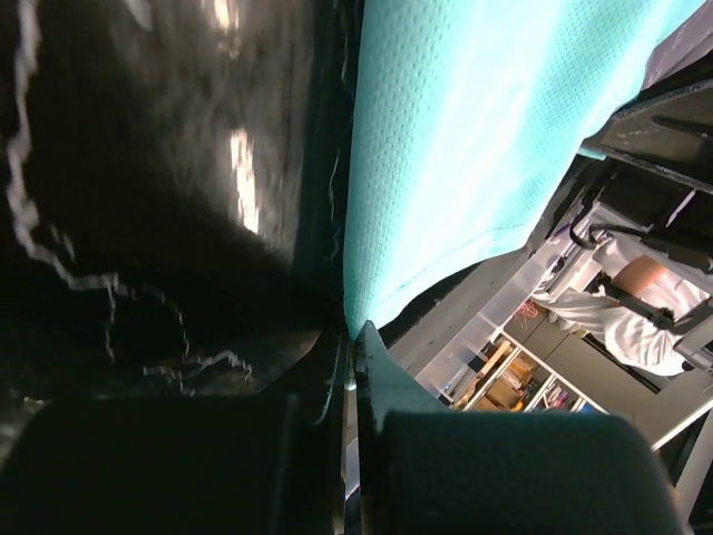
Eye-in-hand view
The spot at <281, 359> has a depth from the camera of 137 millimetres.
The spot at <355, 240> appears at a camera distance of 106 millimetres.
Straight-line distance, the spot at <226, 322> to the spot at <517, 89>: 101 millimetres.
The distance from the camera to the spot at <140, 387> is 90 millimetres.
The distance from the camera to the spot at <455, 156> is 116 millimetres.
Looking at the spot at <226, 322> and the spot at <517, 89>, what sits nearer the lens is the spot at <226, 322>.
